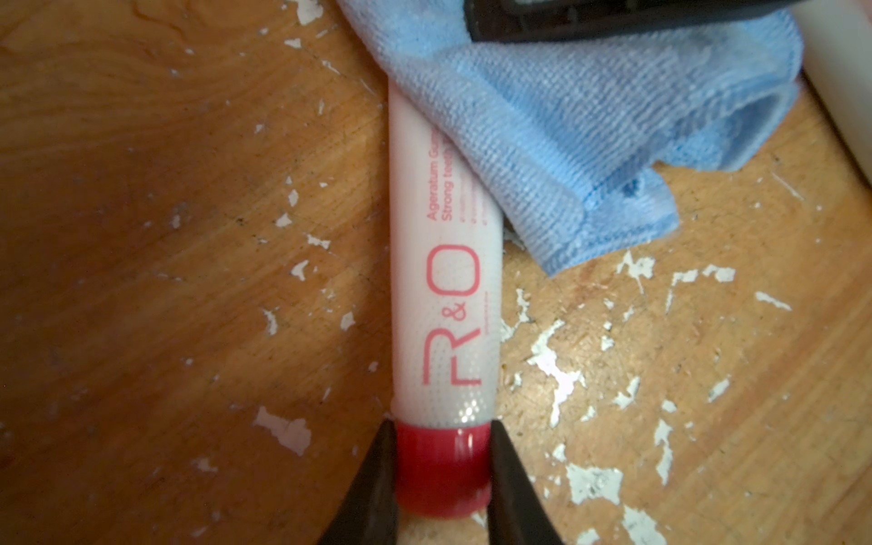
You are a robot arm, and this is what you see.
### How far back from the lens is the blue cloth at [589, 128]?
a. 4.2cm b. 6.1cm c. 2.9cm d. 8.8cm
d

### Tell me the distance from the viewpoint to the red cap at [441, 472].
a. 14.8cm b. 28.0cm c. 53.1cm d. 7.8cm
d

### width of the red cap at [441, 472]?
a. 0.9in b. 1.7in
a

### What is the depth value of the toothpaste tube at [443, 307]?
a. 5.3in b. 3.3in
b

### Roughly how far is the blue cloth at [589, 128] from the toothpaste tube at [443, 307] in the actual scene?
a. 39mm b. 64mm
b

